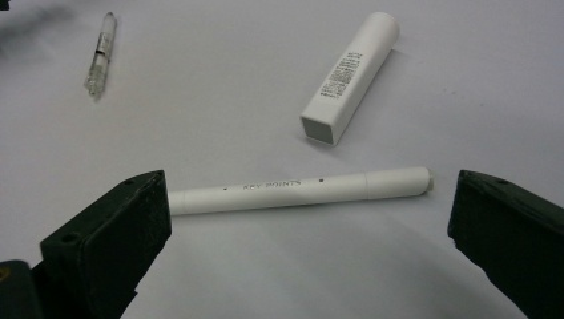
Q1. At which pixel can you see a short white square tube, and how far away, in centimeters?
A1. (351, 77), 15 centimeters

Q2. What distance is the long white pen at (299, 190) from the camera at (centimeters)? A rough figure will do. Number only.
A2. 14

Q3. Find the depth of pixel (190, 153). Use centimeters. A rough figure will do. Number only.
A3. 18

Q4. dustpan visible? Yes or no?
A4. no

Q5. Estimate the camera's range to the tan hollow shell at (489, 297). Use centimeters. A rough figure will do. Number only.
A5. tan hollow shell not visible

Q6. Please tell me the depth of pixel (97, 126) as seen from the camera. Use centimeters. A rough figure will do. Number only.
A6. 22

